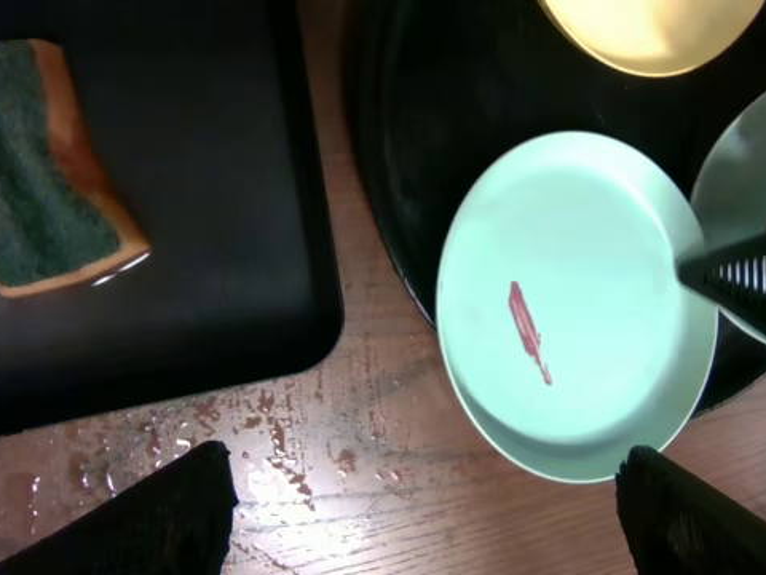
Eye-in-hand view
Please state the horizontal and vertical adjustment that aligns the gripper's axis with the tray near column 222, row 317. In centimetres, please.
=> You'd move 9.8 centimetres to the left and 5.0 centimetres down.
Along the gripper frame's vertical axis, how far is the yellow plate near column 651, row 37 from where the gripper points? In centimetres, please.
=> Move the gripper 7.2 centimetres up.
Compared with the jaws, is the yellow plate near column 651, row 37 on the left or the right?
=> Right, that's it.
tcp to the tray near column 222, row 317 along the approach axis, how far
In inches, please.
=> About 5.8 inches along the axis.
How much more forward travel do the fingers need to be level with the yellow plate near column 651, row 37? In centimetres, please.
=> 26.7 centimetres along the approach axis.
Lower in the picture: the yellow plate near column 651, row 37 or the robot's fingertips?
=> In the picture, the robot's fingertips appear lower than the yellow plate near column 651, row 37.
